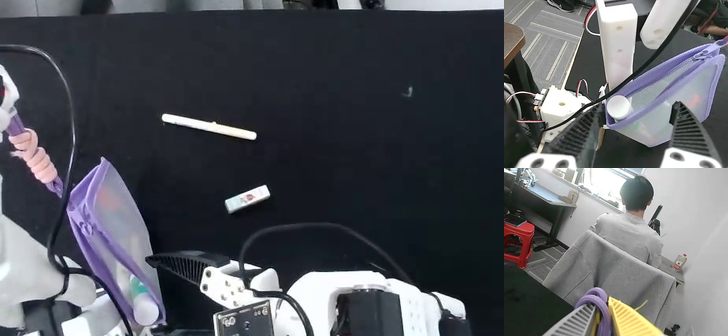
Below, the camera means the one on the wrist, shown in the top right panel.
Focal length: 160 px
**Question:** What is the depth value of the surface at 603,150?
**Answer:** 0.288 metres

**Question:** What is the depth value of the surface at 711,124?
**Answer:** 0.433 metres

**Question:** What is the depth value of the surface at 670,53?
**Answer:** 0.566 metres

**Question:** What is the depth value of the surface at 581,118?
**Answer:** 0.110 metres

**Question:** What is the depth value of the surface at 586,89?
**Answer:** 0.347 metres

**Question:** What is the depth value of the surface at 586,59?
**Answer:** 0.401 metres

